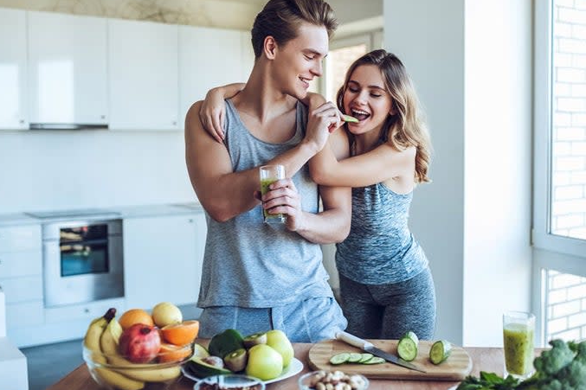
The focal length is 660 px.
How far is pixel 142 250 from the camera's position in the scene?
211 inches

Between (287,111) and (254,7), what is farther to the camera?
(254,7)

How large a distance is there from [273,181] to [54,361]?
360 cm

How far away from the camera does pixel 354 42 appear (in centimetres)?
610

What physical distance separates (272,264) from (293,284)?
0.08m

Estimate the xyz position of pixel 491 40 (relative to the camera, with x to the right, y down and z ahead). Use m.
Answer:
(1.06, -0.83, 3.55)

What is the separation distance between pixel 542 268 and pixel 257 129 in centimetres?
240

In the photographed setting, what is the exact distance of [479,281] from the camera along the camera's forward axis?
360cm

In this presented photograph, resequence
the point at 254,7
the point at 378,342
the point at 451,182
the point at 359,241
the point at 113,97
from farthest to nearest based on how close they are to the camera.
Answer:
the point at 254,7, the point at 113,97, the point at 451,182, the point at 359,241, the point at 378,342

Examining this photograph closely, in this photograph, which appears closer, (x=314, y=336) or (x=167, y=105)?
(x=314, y=336)

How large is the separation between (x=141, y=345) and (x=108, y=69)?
177 inches

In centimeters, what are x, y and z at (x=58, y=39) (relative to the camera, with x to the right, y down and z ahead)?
(-183, -121, 517)

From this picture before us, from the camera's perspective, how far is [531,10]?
11.9 ft

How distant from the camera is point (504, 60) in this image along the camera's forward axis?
11.7 feet

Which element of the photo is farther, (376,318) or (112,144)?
(112,144)

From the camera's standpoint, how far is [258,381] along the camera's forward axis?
1.22 meters

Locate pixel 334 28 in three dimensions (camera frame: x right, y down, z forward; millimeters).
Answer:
(115, -464, 1846)

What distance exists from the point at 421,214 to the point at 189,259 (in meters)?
2.48

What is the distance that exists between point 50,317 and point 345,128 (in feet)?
11.6

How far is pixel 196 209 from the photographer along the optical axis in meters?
5.68

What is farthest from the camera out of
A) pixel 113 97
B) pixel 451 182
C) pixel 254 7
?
pixel 254 7

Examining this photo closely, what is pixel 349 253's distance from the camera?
2.33 meters

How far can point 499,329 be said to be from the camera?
3719mm
